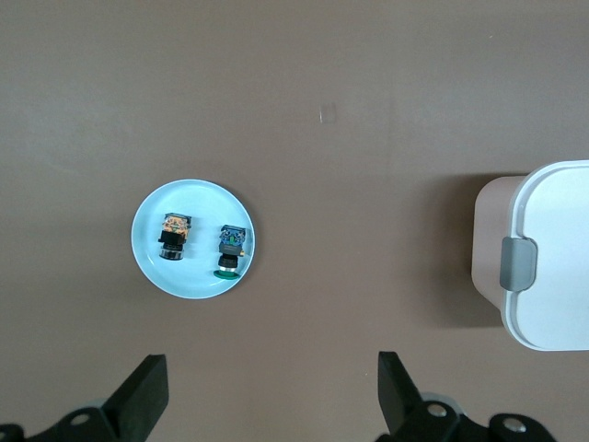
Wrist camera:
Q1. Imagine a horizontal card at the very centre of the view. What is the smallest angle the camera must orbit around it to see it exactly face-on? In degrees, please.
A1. 9

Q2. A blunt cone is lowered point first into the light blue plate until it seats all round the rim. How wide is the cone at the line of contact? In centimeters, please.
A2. 17

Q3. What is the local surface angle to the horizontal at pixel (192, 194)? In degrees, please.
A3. 4

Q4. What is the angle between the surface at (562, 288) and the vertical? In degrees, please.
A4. 89

